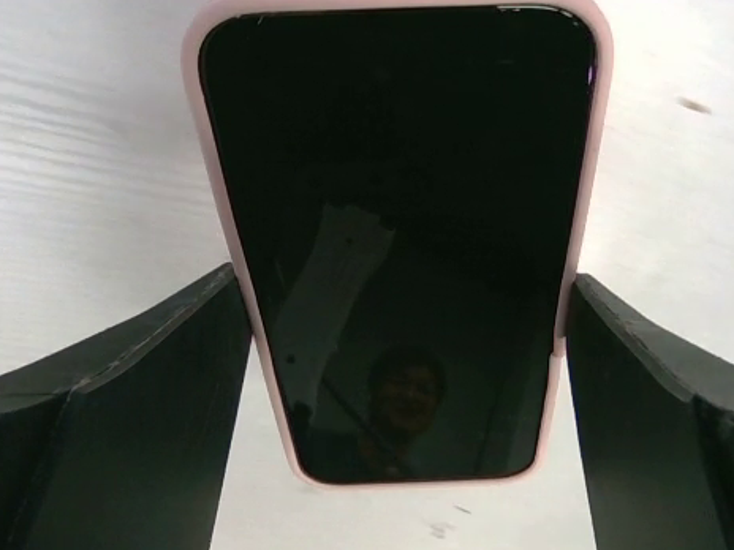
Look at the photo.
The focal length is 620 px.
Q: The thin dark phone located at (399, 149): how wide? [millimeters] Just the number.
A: 69
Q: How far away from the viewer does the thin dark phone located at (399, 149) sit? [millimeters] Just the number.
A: 119
